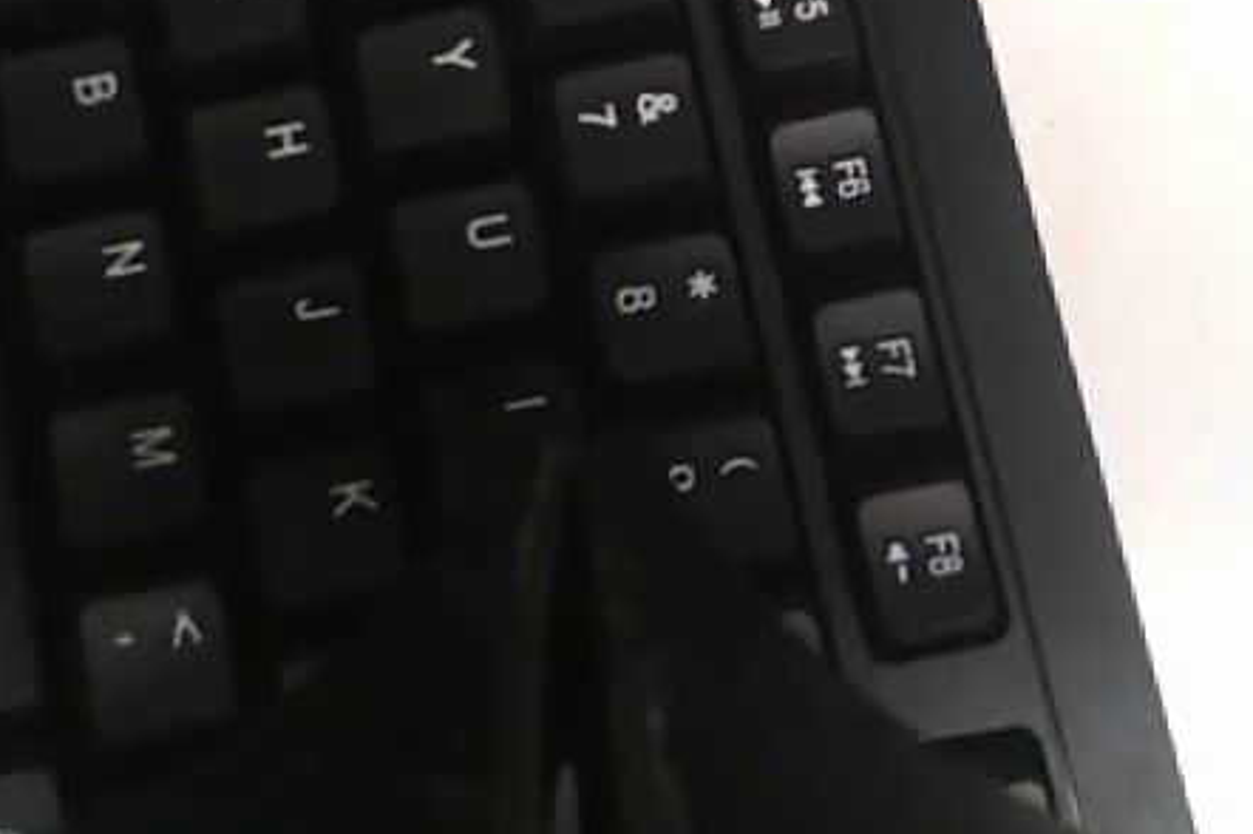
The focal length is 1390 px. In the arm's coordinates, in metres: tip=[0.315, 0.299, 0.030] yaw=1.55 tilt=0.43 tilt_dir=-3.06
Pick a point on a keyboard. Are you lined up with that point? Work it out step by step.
Keyboard: at (338, 35)
Where the gripper would land: (573, 571)
Error right in the image ≈ -0.026 m
Error up in the image ≈ 0.054 m
Image right, in the arm's axes = (cos(yaw), sin(yaw)) = (cos(1.55), sin(1.55)) = (0.021, 1.000)
Image up, in the arm's axes = (-sin(yaw), cos(yaw)) = (-1.000, 0.021)
Move = error right · image right + error up · image up = -0.026 · (0.021, 1.000) + 0.054 · (-1.000, 0.021) = (-0.055, -0.025) m
Target = tip + move = (0.315, 0.299) + (-0.055, -0.025) = (0.260, 0.274) m
Length of the move = √((-0.055)² + (-0.025)²) = 0.060 m
Lined up (within 0.02 m)? 0.060 ≥ 0.02, so no
